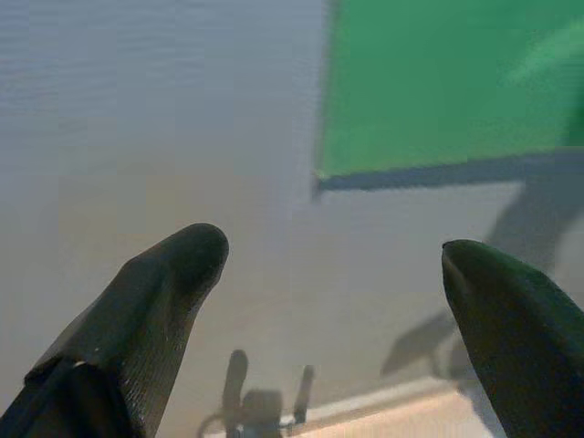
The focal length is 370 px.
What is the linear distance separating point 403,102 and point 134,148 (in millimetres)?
126

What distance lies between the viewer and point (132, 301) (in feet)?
0.213

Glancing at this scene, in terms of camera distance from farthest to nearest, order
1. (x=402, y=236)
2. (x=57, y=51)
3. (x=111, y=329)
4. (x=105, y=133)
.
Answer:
(x=402, y=236) > (x=105, y=133) > (x=57, y=51) > (x=111, y=329)

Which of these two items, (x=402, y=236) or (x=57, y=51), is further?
(x=402, y=236)

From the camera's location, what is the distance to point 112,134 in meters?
0.161

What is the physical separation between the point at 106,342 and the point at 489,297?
2.93 inches

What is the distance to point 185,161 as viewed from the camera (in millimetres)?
178

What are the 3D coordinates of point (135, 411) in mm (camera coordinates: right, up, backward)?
(-27, -33, -62)

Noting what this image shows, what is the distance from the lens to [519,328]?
0.227 feet

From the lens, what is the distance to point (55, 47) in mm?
133

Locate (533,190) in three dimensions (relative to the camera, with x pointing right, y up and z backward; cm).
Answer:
(16.6, 1.9, -25.9)

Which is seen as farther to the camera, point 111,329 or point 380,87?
point 380,87

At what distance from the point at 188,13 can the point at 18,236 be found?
0.469ft

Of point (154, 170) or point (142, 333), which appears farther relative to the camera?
point (154, 170)

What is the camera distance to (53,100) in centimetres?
14.6

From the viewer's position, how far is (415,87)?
0.557 feet

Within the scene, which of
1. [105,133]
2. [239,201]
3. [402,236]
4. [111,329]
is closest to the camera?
[111,329]

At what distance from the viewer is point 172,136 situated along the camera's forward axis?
168 mm

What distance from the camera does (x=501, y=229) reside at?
293 millimetres

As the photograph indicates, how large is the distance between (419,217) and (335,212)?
0.214ft

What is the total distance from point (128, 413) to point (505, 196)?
267mm

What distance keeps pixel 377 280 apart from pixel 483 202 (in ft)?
0.335

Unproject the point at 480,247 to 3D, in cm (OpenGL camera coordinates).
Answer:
(4.7, -0.8, -9.4)
